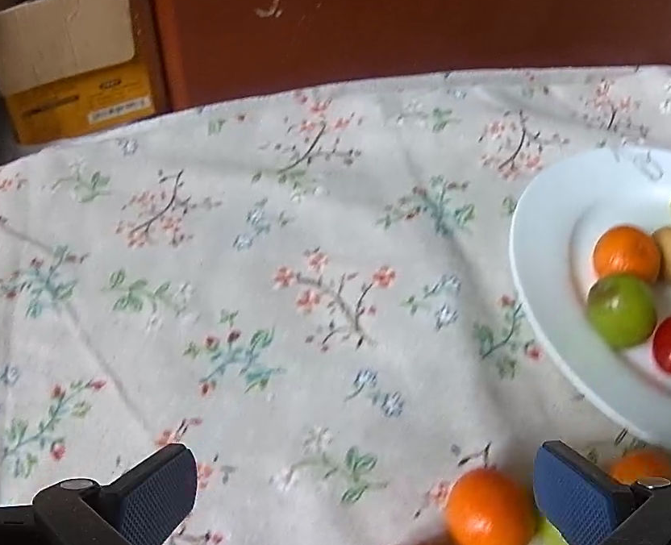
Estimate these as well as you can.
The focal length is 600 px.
1. Is it the case that pixel column 248, row 206 lies farther from the camera than pixel column 126, row 316? Reply YES or NO.
YES.
2. If I'm looking through this camera, how far away is pixel column 598, row 364? I need it in millimeters.
227 millimeters.
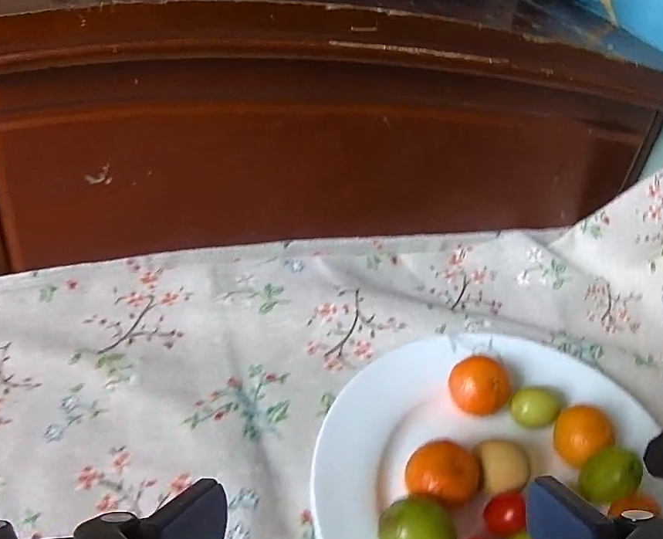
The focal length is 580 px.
3. If I'm looking through this camera, how far away is pixel column 28, row 244? I need it in millimeters.
299 millimeters.
